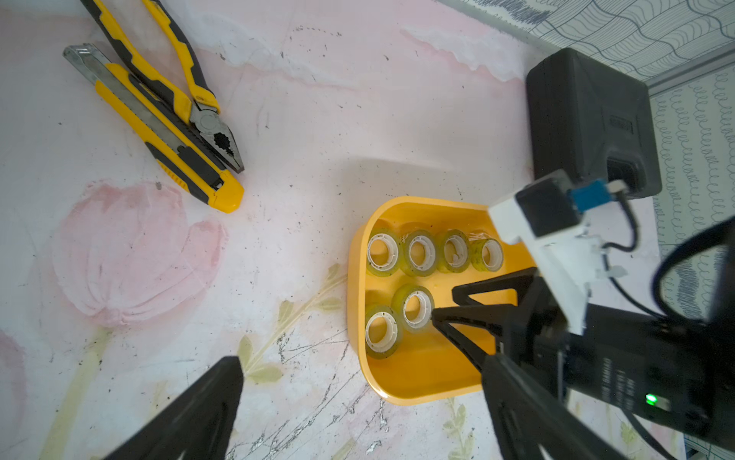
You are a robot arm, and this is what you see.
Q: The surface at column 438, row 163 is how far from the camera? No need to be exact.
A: 33 cm
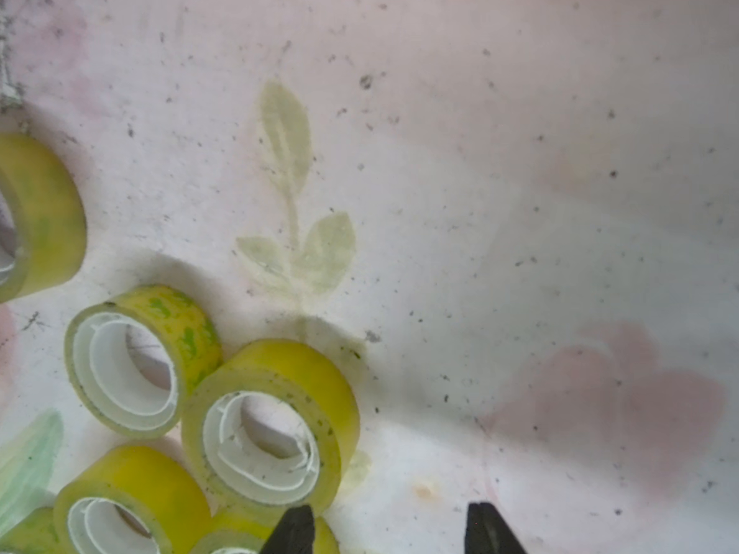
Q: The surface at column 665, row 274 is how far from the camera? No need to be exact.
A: 9 cm
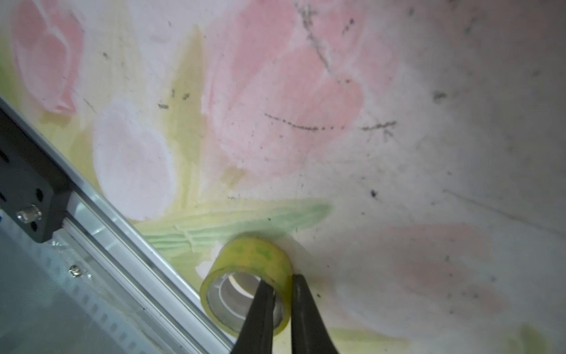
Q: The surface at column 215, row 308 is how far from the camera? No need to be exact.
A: 10 cm
